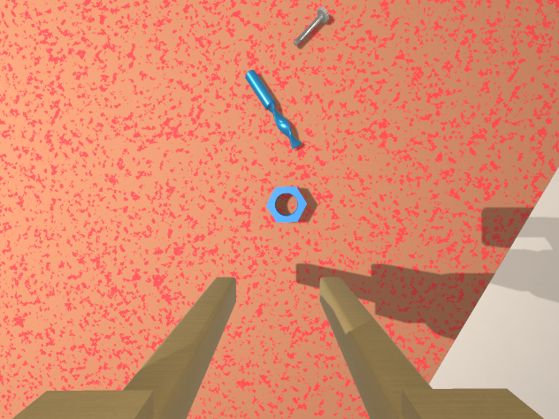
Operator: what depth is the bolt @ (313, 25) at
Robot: roughly 20.7 centimeters
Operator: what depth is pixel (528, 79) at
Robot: roughly 20.7 centimeters
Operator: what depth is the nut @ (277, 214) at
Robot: roughly 20.6 centimeters
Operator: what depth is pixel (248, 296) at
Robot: roughly 22.8 centimeters
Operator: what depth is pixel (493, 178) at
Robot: roughly 21.2 centimeters
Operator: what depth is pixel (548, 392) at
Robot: roughly 83.8 centimeters
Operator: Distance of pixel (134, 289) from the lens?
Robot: roughly 23.3 centimeters
